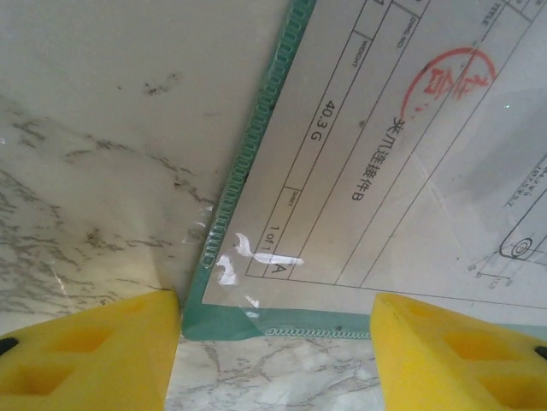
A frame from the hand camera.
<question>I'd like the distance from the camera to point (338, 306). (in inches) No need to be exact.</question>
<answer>Roughly 4 in from the viewpoint.</answer>
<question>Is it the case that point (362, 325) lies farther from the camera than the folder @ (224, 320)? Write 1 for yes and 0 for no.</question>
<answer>1</answer>
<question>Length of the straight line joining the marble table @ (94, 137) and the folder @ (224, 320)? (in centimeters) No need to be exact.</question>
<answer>6 cm</answer>
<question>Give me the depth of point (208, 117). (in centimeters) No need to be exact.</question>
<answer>Its depth is about 7 cm.</answer>
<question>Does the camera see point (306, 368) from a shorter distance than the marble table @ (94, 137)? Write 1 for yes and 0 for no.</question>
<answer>0</answer>
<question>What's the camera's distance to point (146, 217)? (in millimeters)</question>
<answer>Estimated at 73 mm.</answer>
